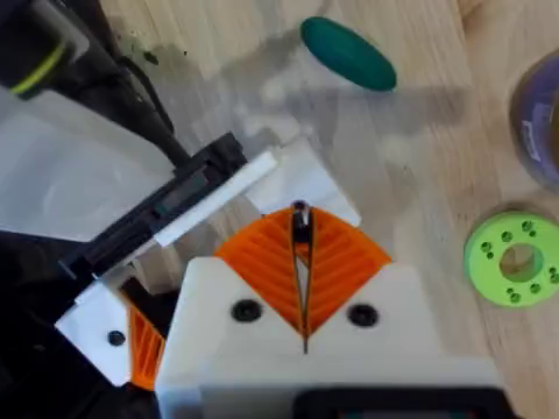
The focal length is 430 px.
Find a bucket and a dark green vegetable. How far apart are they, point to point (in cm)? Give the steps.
Bucket: at (532, 116), depth ≈ 31.8 cm
Dark green vegetable: at (347, 52), depth ≈ 33.6 cm
Offset across the image ≈ 14.6 cm
Depth offset = 33.6 - 31.8 = 1.8 cm
Distance = √(offset across the image² + depth offset²) = √(14.6² + 1.8²) = 14.7 cm
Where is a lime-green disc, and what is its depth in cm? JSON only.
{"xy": [517, 256], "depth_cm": 39.4}
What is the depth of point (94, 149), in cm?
15.9
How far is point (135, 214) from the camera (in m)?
0.203
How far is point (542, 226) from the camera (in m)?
0.369
